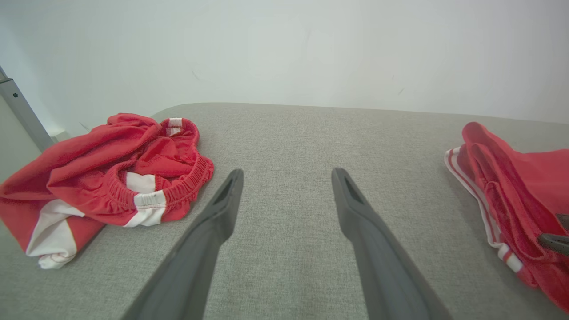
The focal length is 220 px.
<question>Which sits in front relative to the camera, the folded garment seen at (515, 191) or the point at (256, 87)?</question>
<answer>the folded garment seen at (515, 191)</answer>
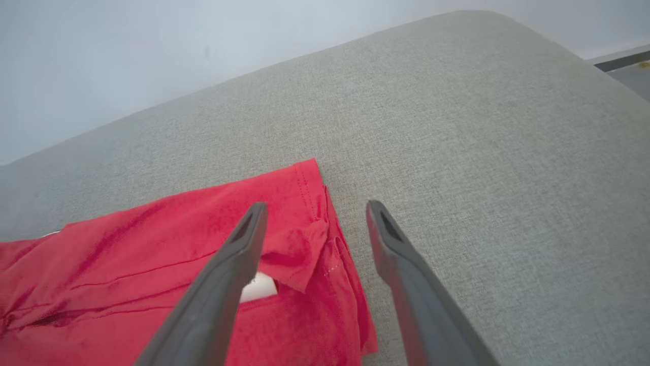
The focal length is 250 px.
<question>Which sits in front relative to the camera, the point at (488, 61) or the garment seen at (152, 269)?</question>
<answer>the garment seen at (152, 269)</answer>
